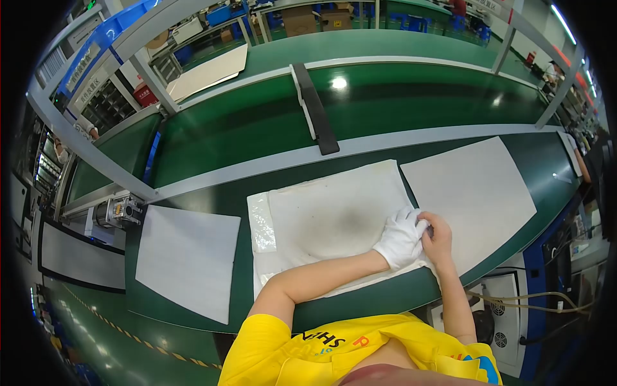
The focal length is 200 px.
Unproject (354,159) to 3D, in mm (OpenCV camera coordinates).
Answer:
(102, -80, 494)

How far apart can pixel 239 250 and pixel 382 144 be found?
1.462 feet

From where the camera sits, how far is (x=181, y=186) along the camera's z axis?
0.525 meters

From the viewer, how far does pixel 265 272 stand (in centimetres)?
40.4

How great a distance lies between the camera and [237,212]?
472 mm

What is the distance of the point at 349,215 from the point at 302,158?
0.189 m

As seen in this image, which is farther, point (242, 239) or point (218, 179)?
point (218, 179)

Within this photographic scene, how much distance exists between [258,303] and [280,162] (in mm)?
337

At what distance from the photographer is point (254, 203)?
447mm

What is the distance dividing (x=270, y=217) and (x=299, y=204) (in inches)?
2.85

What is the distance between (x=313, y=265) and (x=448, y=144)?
1.645 feet

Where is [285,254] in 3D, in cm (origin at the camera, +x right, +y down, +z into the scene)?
(-6.3, 13.9, 41.3)

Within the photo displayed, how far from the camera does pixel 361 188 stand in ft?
1.481

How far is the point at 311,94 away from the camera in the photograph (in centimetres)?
58.0

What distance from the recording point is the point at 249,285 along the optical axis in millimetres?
393

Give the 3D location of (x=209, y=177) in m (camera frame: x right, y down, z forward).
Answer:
(-0.313, -0.041, 0.534)

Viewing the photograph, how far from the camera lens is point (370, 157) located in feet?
1.594

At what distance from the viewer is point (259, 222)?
0.434 metres

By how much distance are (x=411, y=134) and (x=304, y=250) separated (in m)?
0.419
